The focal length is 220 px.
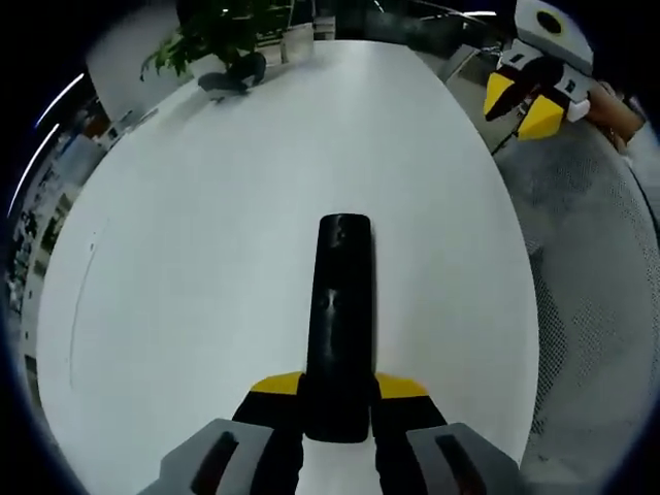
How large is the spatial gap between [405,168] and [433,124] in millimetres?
137

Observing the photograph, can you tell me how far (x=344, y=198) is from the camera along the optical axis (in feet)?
0.645

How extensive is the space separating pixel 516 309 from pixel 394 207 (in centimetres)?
15.2

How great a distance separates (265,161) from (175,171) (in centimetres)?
15.9

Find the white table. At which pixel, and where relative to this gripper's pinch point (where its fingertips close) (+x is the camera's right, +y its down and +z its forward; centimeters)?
(206, 268), offset (-11.9, -4.7, 4.6)

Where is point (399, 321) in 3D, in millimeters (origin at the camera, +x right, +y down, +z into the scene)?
(43, 41, 152)

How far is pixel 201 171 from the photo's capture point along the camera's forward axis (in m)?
0.224

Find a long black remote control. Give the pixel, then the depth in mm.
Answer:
[341,320], 123 mm

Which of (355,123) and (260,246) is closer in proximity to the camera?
(260,246)

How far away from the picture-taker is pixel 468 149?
0.238m

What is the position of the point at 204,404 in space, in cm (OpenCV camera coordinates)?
(-11.0, 11.2, 12.3)

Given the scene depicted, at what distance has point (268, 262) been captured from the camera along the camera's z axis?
172 mm

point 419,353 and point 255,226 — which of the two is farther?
point 255,226

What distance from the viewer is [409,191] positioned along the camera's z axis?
20.0 centimetres

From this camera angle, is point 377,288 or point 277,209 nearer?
point 377,288

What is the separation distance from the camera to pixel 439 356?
0.140 m

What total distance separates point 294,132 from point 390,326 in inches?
10.17

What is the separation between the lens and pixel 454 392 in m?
0.128

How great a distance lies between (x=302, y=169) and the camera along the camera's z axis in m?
0.214
